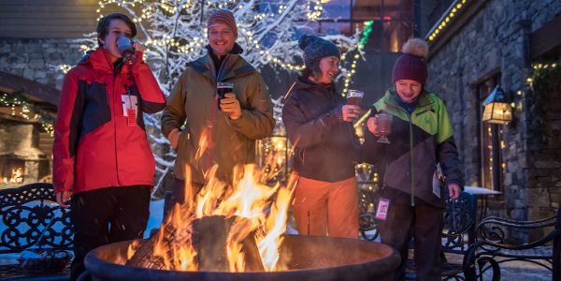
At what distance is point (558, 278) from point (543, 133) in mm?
5532

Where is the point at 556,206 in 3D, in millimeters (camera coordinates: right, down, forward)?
(4590, 1095, 7777)

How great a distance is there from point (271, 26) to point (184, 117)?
691 centimetres

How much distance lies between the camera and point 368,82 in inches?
578

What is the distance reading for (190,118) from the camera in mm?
3256

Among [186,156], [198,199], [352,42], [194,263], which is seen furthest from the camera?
[352,42]

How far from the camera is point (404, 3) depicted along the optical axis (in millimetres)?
15219

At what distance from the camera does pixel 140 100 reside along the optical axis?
3.30 meters

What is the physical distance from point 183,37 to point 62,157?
25.7 feet

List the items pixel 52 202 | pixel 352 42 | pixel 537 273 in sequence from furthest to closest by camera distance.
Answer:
pixel 352 42, pixel 537 273, pixel 52 202

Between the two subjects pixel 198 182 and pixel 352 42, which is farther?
pixel 352 42

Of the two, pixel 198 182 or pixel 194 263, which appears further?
pixel 198 182

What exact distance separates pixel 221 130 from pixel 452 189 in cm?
168

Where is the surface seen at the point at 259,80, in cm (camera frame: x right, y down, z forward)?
(-15, -43, 337)

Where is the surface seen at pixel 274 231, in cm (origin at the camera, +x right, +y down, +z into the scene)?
(-3, 52, 265)

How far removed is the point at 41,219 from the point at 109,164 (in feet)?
4.60

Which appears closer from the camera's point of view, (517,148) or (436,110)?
(436,110)

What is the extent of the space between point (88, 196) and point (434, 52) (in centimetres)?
1270

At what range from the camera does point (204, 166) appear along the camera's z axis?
3.12 meters

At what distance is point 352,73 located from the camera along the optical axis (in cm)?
1407

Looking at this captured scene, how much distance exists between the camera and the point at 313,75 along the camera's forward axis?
3.83 meters

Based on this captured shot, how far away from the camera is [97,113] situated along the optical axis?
3.05m

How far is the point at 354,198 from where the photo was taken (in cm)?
361
